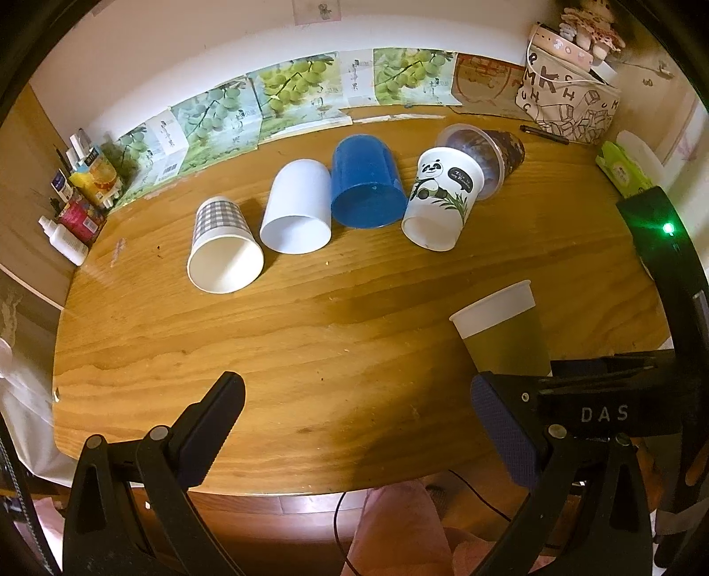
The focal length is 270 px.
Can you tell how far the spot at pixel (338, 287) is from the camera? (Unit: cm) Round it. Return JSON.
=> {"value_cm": 25}
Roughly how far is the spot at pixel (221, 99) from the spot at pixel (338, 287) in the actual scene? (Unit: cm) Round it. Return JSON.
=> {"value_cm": 41}
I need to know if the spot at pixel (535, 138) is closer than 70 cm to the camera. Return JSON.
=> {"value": true}
